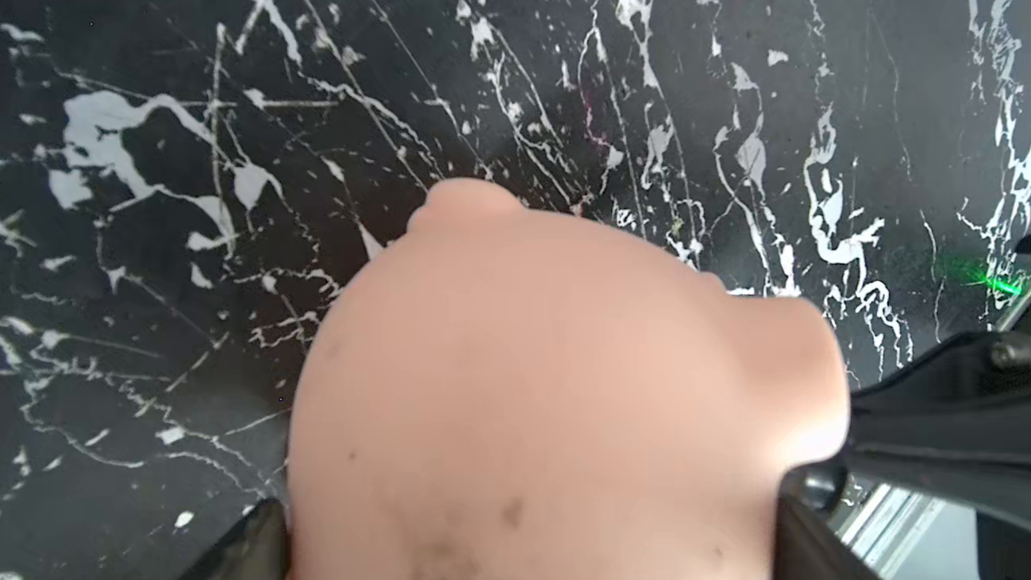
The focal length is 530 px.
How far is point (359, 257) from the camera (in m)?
0.142
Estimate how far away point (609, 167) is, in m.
0.171
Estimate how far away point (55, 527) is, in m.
0.125
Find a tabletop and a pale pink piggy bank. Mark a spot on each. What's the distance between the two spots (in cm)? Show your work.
Tabletop: pixel (113, 89), depth ~ 10.9 cm
Pale pink piggy bank: pixel (527, 404), depth ~ 7.7 cm
Gap in the image plane ~ 9.8 cm
Depth gap = 10.9 - 7.7 = 3.2 cm
Distance = sqrt(gap in the image plane**2 + depth gap**2) = sqrt(9.8**2 + 3.2**2) = 10.3 cm
